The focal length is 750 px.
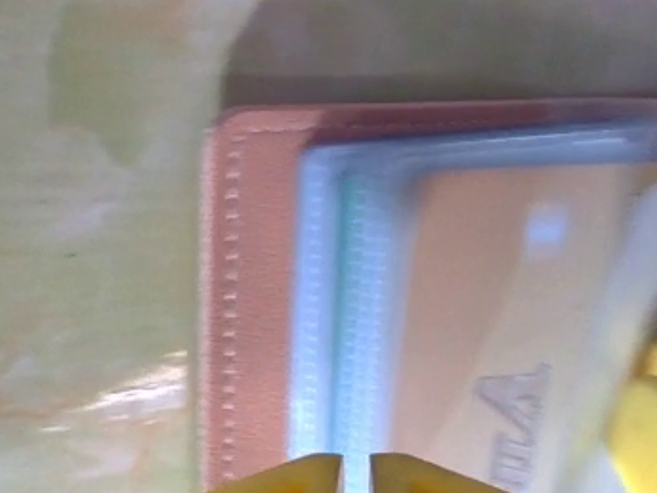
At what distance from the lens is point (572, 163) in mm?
131

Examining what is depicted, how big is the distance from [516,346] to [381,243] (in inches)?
1.50

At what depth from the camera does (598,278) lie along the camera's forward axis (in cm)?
14.4

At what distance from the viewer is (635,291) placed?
0.151 m

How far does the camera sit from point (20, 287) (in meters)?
0.097

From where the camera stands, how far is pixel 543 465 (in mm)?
151

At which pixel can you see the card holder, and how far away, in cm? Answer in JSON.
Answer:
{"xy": [249, 297], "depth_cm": 11.3}

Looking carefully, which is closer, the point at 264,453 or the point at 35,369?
the point at 35,369

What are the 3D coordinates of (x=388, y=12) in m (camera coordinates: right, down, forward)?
(0.009, -0.035, 0.109)

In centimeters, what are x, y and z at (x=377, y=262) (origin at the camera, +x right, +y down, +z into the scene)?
(0.8, 0.2, 11.7)

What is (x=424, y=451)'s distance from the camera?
132 millimetres

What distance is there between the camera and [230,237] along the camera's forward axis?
0.109m

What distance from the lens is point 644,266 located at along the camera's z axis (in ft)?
0.494

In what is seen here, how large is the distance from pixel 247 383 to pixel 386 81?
0.051m

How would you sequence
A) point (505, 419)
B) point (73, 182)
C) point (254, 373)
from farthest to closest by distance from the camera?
point (505, 419) > point (254, 373) > point (73, 182)

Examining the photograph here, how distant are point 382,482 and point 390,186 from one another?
4.8 centimetres

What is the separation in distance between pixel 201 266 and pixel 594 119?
0.253 ft

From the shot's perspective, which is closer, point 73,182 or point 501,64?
point 73,182
